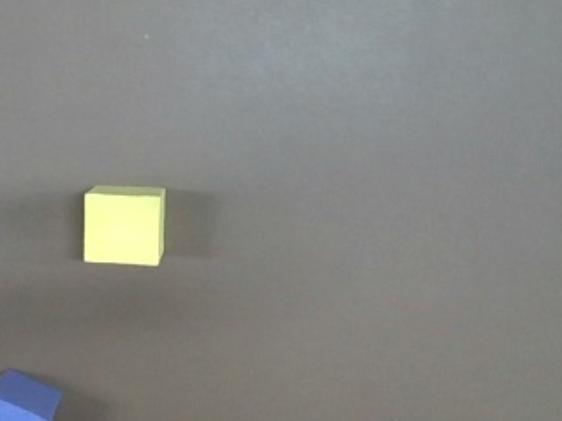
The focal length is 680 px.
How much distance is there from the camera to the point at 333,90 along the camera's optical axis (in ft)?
2.028

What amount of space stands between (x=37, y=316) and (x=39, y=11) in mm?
280

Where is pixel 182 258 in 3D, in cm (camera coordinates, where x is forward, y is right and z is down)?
(62.9, -9.2, 4.4)

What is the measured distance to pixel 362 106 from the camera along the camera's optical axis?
623mm

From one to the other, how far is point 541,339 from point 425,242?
5.85 inches

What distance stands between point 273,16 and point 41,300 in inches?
13.25

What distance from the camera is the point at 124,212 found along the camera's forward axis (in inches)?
22.05

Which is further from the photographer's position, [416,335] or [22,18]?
[416,335]

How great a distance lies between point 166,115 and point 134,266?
0.143 m

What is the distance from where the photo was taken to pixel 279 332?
0.650 metres

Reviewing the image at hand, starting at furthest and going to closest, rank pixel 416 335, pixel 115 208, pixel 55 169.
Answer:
pixel 416 335
pixel 55 169
pixel 115 208

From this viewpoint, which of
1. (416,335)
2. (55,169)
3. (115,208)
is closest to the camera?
(115,208)

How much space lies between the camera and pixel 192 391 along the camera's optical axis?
65.2 centimetres

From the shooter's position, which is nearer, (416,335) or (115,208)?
(115,208)

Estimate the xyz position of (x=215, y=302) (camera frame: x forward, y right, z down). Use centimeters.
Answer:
(63.9, -6.2, 8.5)

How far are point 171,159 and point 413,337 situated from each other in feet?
0.927

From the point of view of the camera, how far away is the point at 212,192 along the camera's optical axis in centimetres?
62.2

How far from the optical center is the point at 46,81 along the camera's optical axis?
59.0 centimetres

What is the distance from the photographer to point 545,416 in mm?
690

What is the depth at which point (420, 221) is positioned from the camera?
0.646 metres

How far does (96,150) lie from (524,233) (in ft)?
1.319

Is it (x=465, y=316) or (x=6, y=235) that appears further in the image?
(x=465, y=316)

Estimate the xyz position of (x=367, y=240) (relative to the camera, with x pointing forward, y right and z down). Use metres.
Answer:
(0.644, 0.078, 0.027)
